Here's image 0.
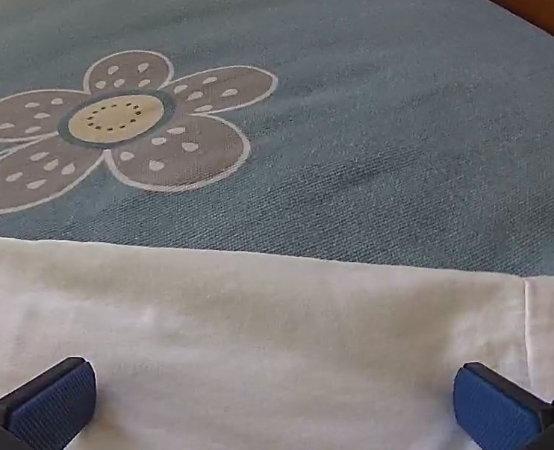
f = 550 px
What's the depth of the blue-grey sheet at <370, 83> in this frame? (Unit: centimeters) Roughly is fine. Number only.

27

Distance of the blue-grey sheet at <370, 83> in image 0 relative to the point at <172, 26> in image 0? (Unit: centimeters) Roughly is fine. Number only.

14

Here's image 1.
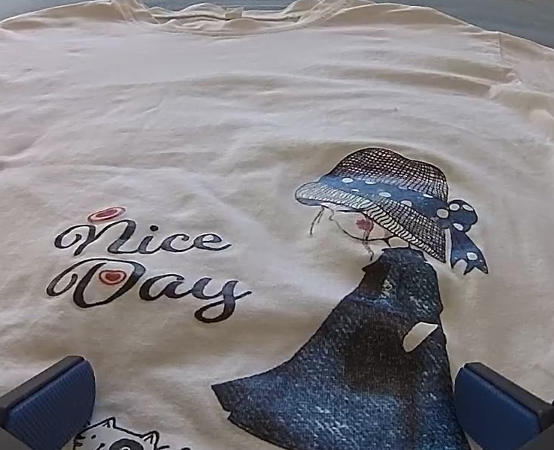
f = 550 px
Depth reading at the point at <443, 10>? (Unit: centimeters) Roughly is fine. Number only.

47

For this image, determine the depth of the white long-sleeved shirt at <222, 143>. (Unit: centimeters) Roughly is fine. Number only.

26

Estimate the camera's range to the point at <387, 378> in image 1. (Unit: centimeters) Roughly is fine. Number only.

15

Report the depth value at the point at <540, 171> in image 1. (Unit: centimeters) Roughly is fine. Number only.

24

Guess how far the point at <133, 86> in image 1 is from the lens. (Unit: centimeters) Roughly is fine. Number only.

32

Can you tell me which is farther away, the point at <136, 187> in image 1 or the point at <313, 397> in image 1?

point at <136, 187> in image 1

